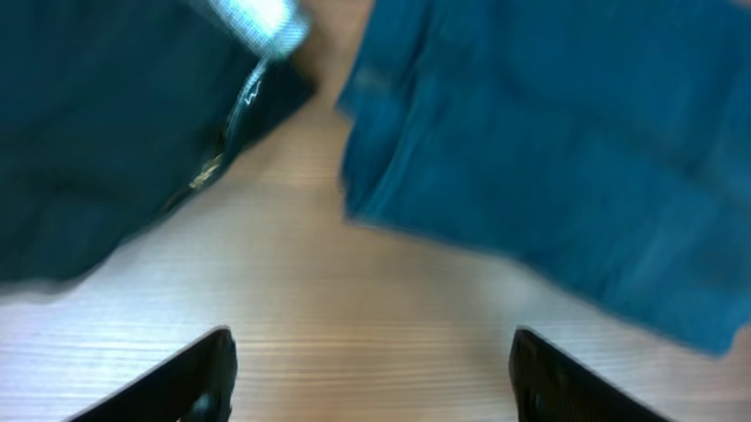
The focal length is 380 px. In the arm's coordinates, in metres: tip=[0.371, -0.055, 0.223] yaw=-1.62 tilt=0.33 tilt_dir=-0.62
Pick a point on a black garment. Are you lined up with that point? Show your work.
Black garment: at (123, 72)
Spot straight below the gripper: (324, 203)
Offset right in the picture ≈ -0.108 m
Offset up in the picture ≈ 0.085 m
Picture right, in the arm's axes = (cos(yaw), sin(yaw)) = (cos(-1.62), sin(-1.62)) = (-0.049, -0.999)
Picture up, in the arm's axes = (-sin(yaw), cos(yaw)) = (0.999, -0.049)
Move = offset right * picture right + offset up * picture up = -0.108 * (-0.049, -0.999) + 0.085 * (0.999, -0.049) = (0.090, 0.104) m
New position = tip + move = (0.371, -0.055) + (0.090, 0.104) = (0.461, 0.049) m
Distance to move = sqrt(0.090^2 + 0.104^2) = 0.138 m
Lined up (within 0.02 m)? 0.138 >= 0.02, so no
